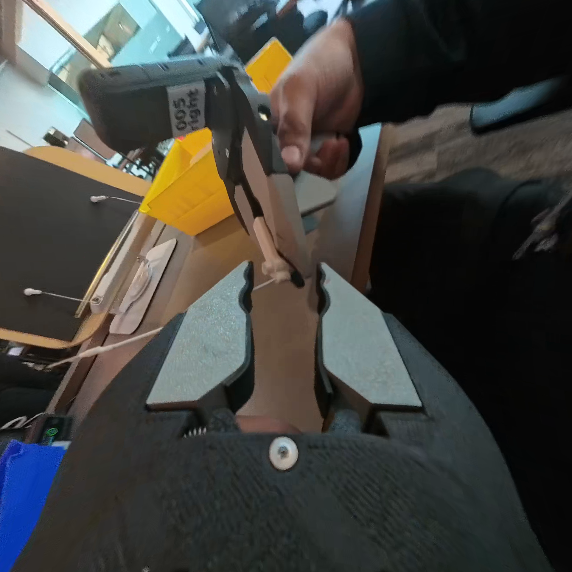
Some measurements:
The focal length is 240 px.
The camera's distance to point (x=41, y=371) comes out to 52 inches.
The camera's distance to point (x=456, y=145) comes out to 43 inches.
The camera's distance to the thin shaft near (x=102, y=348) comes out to 21 inches.
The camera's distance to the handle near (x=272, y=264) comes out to 6 inches.
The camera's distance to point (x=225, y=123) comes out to 7 inches.
